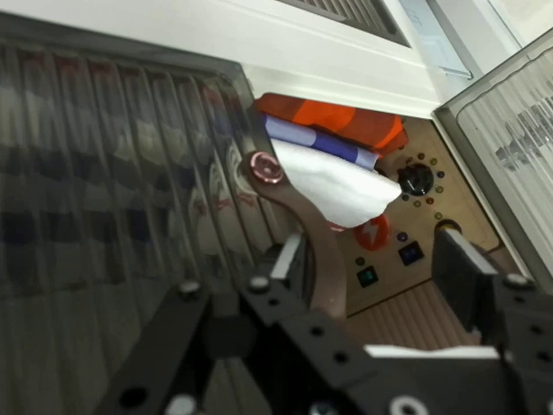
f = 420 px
The depth of the spot at pixel (368, 369) is 0.083 m.
The depth of the spot at pixel (526, 239) is 0.282 m.
The depth of the spot at pixel (291, 127) is 0.297 m.
The depth of the spot at pixel (464, 260) is 0.138 m.
The depth of the spot at pixel (427, 264) is 0.343 m.
The depth of the spot at pixel (528, 219) is 0.282 m.
